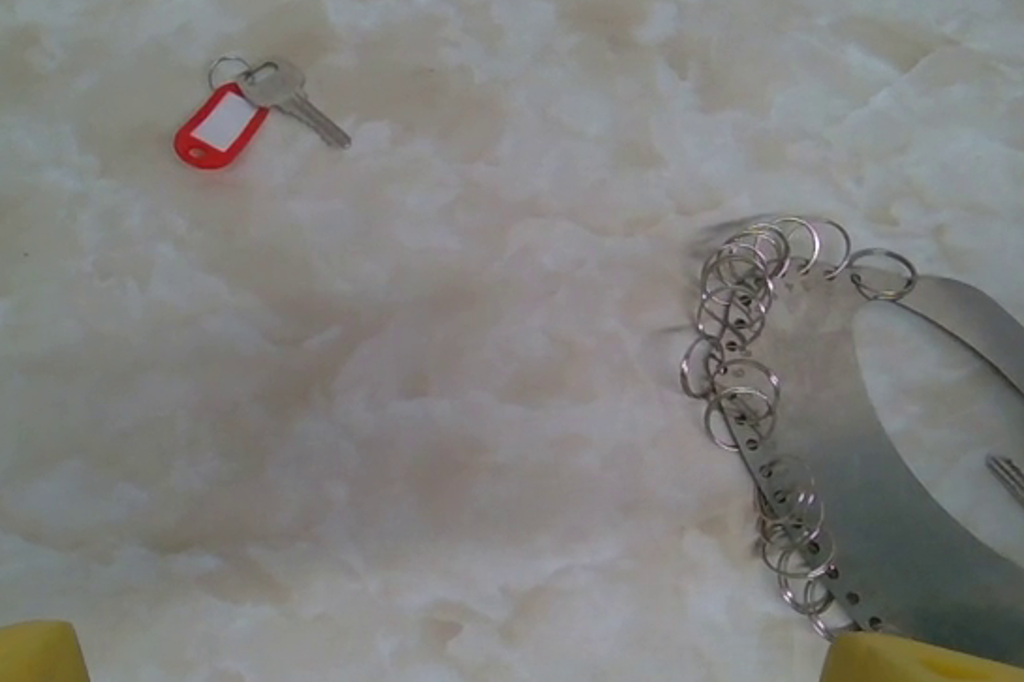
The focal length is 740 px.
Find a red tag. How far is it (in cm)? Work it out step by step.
Location: (220, 130)
Edges: (199, 111), (242, 150)
Apparent span = √((242 − 199)² + (150 − 111)²) = 58 px
True span ≈ 2.3 cm
Distance from the camera = focal length × true span ÷ apparent span = 740 × 2.3 ÷ 58 = 29.3 cm
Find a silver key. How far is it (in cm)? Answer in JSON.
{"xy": [275, 87], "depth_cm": 29.4}
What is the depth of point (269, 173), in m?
0.283
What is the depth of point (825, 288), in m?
0.275
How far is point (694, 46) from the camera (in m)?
0.308
